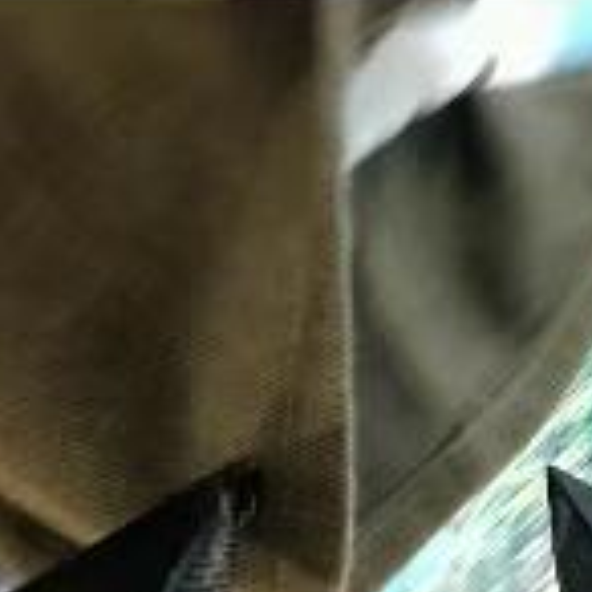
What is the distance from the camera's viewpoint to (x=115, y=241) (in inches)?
6.83

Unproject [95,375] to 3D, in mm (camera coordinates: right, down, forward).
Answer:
(-37, 14, 168)

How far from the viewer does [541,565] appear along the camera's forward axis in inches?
14.59

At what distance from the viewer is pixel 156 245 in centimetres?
17.5

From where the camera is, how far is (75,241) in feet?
0.564

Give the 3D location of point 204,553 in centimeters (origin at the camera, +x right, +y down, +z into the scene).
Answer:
(-1.3, 3.8, 13.4)

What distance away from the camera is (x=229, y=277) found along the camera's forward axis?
0.174 metres

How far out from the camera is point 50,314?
0.168m

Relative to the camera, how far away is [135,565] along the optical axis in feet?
0.390

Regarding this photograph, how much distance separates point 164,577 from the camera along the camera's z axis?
0.117 m

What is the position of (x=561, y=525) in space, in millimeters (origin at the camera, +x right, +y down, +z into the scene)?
(43, 37, 149)

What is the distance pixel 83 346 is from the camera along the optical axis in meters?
0.168
